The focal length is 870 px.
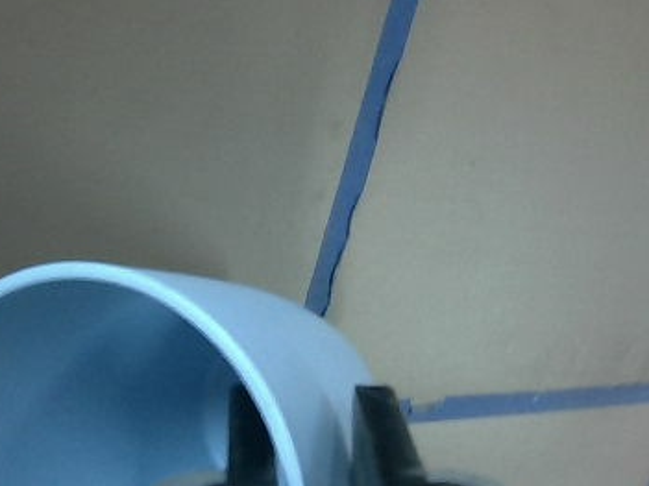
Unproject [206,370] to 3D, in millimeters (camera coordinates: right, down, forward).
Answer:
(-32, 35, 236)

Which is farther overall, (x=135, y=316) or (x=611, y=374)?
(x=611, y=374)

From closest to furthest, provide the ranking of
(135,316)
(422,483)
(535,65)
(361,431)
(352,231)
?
(422,483), (361,431), (135,316), (352,231), (535,65)

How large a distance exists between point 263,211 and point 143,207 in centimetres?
3.7

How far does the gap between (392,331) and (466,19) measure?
4.05 inches

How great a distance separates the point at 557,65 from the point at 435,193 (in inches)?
2.41

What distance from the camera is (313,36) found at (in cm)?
23.2

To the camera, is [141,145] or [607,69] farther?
[607,69]

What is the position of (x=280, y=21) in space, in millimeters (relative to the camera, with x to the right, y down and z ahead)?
(-12, -58, 225)

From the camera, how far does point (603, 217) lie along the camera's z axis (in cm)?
33.9

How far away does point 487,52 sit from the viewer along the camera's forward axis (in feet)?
0.895

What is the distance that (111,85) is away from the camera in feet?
0.666

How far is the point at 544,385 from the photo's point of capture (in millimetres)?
356

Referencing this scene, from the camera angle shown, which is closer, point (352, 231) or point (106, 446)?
point (106, 446)

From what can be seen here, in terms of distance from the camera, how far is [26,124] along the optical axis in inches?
7.64

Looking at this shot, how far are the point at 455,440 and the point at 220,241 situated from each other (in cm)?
14.5

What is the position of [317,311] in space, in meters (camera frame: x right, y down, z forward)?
(-0.002, 0.021, 0.269)

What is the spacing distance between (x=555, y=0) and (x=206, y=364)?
160mm

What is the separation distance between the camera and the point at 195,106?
0.218m

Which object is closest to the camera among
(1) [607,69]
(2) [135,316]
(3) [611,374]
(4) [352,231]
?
(2) [135,316]

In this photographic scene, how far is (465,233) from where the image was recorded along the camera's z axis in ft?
0.972

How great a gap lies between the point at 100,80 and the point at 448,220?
132mm

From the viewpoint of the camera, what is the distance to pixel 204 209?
231 millimetres
